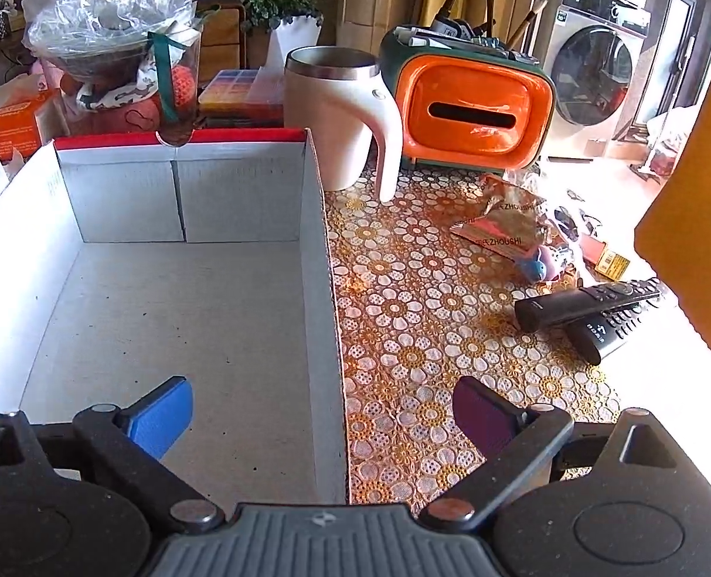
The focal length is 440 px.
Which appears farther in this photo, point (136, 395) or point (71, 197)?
point (71, 197)

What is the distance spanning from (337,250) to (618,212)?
1666mm

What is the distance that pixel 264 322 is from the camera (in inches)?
11.74

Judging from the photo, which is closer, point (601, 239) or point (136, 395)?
point (136, 395)

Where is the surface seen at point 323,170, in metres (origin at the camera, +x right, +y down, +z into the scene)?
(-0.030, -0.113, 0.409)

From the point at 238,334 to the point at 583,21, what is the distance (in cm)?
175.0

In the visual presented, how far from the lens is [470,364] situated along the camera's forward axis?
11.75 inches

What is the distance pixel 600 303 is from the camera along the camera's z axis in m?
0.31

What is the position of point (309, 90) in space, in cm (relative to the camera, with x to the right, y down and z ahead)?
(-3.8, -17.0, 34.9)

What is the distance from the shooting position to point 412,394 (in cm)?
27.7

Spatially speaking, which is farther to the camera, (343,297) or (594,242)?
(594,242)

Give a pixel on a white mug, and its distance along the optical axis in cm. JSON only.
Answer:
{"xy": [344, 120], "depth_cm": 36.6}

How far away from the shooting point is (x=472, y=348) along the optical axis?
30.9 centimetres

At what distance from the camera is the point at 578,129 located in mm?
1694

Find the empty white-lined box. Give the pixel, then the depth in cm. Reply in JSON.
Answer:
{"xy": [163, 308], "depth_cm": 29.6}

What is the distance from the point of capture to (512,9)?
1.22 m

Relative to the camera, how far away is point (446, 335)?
31.6cm

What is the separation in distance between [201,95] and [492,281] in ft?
1.32

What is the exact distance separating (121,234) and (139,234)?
17mm

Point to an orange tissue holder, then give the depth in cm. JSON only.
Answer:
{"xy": [473, 115], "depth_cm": 42.8}
